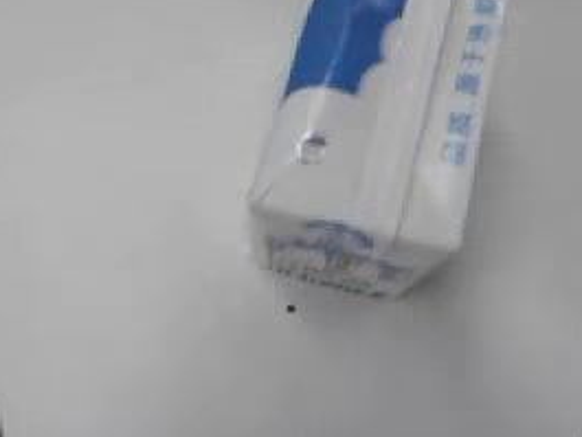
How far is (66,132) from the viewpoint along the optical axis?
31.2 centimetres

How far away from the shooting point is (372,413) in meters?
0.30

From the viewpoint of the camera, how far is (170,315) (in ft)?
0.99

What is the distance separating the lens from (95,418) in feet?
0.97

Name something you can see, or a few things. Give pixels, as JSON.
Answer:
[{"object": "milk", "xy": [383, 104]}]

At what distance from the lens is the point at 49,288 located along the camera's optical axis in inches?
11.89

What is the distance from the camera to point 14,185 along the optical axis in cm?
30.8

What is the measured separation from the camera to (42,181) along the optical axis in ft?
1.01

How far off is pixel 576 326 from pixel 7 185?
166 mm

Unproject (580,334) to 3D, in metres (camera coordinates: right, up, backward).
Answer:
(0.081, -0.033, -0.305)

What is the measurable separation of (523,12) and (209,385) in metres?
0.14

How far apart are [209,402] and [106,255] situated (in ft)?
0.17

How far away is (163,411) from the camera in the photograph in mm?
297

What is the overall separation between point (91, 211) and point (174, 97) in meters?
0.04

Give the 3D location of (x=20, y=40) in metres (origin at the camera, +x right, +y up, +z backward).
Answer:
(-0.080, 0.053, -0.317)
